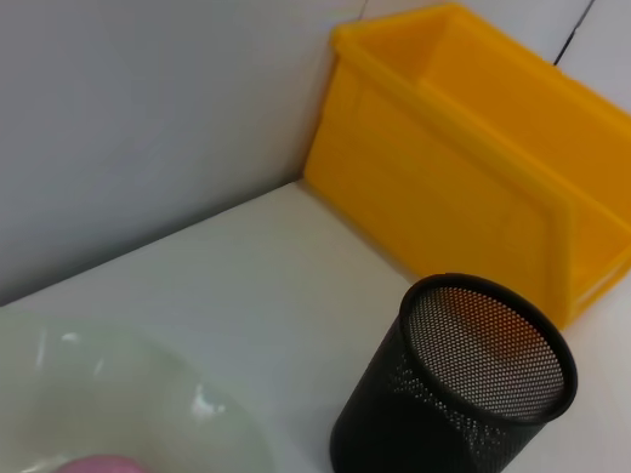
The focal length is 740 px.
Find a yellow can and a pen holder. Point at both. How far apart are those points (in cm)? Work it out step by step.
Yellow can: at (472, 170), depth: about 43.7 cm
Pen holder: at (448, 438), depth: about 31.7 cm
Offset in the image plane: about 13.5 cm
Depth offset = 43.7 - 31.7 = 12.0 cm
Distance = sqrt(offset in the image plane^2 + depth offset^2) = sqrt(13.5^2 + 12.0^2) = 18.1 cm
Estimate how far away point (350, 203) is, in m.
0.525
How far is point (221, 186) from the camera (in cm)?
49.7
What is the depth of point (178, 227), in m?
0.493
